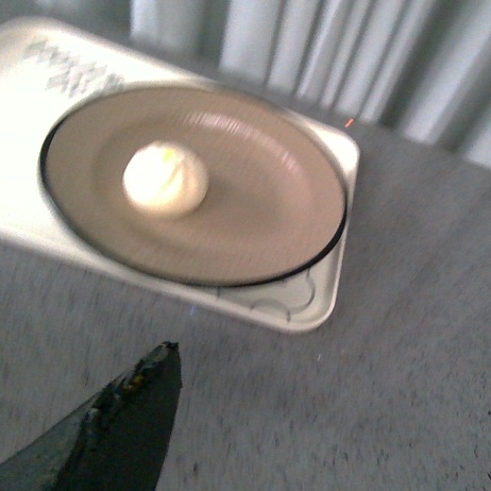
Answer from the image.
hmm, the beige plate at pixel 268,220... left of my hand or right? left
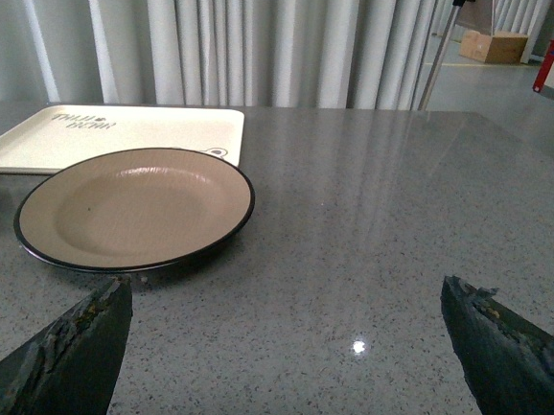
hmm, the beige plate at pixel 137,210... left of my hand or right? left
